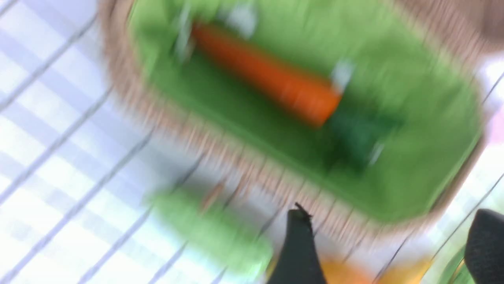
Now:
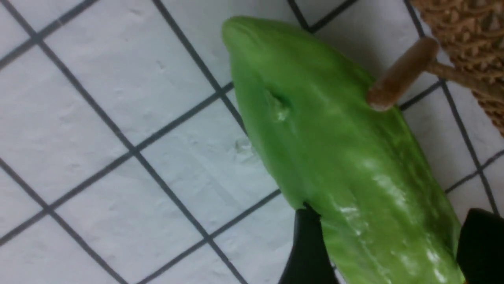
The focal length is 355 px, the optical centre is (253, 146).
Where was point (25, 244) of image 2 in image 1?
out of view
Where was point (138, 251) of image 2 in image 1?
out of view
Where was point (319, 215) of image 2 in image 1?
on the gripper
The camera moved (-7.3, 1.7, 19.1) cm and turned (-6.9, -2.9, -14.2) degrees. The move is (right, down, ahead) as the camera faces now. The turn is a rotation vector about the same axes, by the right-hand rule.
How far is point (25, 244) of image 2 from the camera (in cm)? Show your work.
Same point in image 1: out of view, so can't triangulate
Depth: about 13.5 cm
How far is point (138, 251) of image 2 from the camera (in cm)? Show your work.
Same point in image 1: out of view, so can't triangulate
Depth: about 14.4 cm
